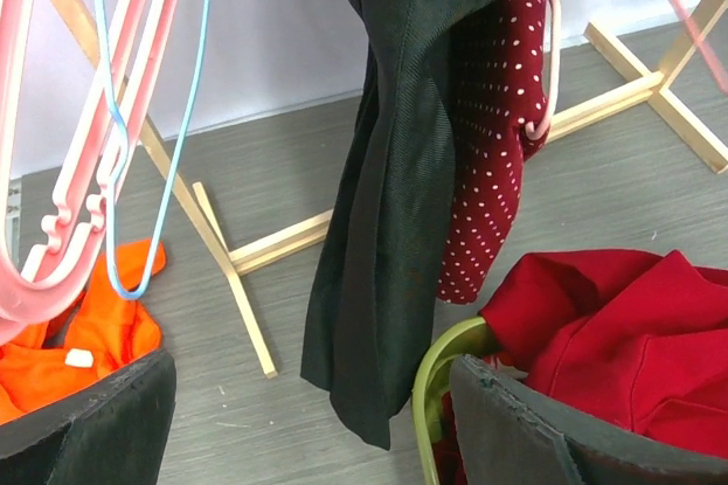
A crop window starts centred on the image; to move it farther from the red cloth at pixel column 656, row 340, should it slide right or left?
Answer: left
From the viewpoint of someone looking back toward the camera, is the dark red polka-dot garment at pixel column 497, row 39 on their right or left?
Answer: left
